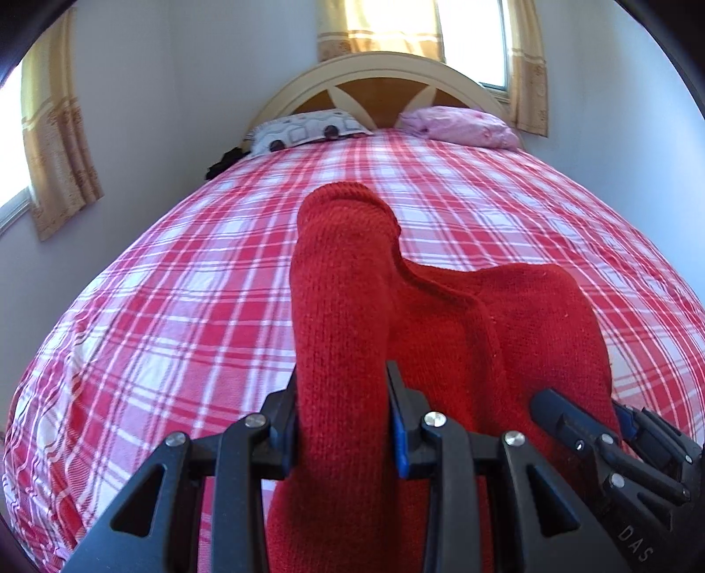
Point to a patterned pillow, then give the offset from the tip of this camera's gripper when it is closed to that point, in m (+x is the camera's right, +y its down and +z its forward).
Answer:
[304,130], offset (-0.192, -0.854, 0.974)

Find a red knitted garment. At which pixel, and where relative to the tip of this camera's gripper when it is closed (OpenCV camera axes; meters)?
(344, 309), offset (0.000, -0.031, -0.020)

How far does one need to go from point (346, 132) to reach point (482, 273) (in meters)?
1.275

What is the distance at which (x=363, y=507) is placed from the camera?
0.074 metres

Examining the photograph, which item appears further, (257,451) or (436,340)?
(436,340)

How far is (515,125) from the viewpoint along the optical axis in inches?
48.29

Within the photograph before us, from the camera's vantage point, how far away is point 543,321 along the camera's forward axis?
118mm

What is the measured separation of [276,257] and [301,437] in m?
0.324

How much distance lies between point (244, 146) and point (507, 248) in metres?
1.788

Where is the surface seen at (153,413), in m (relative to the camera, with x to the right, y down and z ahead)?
(-0.183, 0.108, 0.195)

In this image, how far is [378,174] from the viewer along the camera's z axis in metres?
0.657

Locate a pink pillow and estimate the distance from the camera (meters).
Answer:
(458,128), 1.007 meters

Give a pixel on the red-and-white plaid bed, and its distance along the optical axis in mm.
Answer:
(176, 309), 310 mm

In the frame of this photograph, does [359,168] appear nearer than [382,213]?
No

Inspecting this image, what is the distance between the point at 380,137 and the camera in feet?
3.737

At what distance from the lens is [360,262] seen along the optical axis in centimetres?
12.9

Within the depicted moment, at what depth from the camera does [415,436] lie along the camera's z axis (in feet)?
0.244

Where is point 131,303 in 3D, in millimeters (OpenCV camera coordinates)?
(-331, 4, 324)

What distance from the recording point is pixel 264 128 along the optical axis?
3.706 ft

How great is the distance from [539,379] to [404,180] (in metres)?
0.599

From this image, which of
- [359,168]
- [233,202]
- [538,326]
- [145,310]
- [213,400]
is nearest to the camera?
[538,326]
